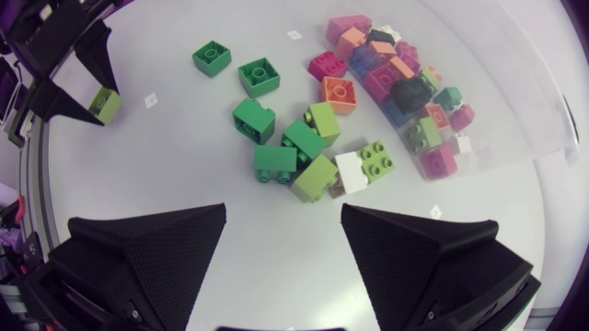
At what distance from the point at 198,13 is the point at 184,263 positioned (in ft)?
1.135

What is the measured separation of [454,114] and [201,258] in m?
0.193

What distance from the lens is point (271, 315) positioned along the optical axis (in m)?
0.142

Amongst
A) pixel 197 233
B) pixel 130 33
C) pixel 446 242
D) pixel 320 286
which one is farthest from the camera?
pixel 130 33

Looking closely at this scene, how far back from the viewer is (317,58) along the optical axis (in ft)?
0.676

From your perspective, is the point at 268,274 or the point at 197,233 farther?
the point at 268,274

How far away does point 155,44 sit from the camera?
0.754 ft

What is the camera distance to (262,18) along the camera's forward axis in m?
0.257

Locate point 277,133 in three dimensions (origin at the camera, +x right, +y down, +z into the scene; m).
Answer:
(-0.008, -0.020, 0.197)

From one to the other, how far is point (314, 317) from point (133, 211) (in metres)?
0.195

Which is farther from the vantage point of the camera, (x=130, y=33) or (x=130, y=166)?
(x=130, y=33)

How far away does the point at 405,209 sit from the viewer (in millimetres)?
183

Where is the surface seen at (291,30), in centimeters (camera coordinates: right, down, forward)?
(0.7, -17.0, 25.1)

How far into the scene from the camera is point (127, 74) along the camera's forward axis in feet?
0.689

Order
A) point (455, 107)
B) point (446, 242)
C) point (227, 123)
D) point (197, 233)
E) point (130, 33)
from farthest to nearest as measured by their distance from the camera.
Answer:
1. point (130, 33)
2. point (227, 123)
3. point (455, 107)
4. point (197, 233)
5. point (446, 242)

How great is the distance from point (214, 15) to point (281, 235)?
0.315m

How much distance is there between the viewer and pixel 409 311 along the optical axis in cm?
4.4

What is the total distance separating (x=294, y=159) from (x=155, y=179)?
0.132 m

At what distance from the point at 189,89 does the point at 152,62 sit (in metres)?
0.088

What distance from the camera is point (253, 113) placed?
167 millimetres

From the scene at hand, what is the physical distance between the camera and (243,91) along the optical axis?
210 mm

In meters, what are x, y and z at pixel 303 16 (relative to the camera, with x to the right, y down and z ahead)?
(0.026, -0.211, 0.266)

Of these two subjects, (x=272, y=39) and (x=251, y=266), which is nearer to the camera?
(x=251, y=266)
